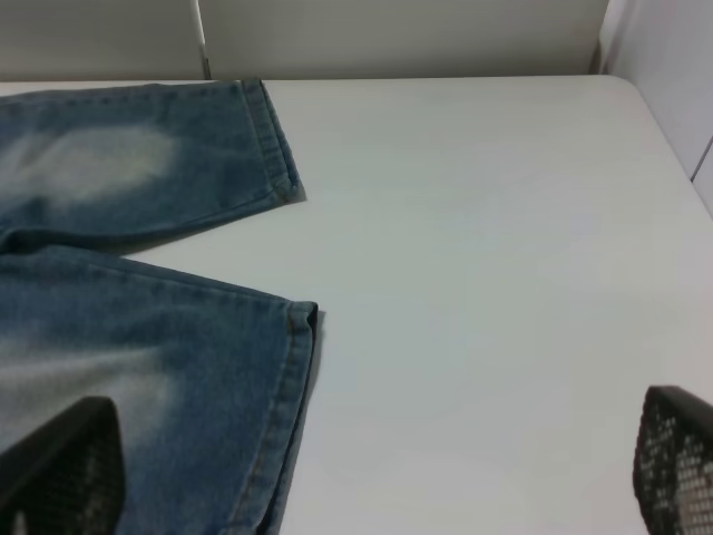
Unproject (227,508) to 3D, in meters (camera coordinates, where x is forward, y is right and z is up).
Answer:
(0.387, -0.074, -0.136)

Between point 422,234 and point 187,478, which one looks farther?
point 422,234

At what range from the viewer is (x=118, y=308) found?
1.569 ft

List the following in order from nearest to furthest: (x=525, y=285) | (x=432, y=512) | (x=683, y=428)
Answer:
(x=683, y=428)
(x=432, y=512)
(x=525, y=285)

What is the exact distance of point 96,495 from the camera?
9.9 centimetres

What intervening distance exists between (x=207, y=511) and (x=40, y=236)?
0.836 feet

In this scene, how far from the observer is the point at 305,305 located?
18.79 inches

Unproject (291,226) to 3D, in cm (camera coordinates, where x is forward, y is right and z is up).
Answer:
(54.2, -5.4, 3.4)

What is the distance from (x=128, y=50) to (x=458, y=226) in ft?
1.214

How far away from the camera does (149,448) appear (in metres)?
0.411

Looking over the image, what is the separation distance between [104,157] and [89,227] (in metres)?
0.093

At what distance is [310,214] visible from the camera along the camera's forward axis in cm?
55.2

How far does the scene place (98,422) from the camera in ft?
0.331

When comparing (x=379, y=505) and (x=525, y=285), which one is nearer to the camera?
(x=379, y=505)

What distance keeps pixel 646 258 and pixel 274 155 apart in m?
0.317

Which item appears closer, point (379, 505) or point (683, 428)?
point (683, 428)

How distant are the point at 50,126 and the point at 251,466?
1.285ft

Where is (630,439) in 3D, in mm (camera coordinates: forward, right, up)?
(422, 167, -105)

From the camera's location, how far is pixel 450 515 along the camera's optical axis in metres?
0.389

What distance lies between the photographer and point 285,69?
27.30 inches

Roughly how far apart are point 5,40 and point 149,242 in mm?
284

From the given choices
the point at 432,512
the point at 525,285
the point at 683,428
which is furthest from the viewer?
the point at 525,285

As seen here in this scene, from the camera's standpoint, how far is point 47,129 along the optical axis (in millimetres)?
616
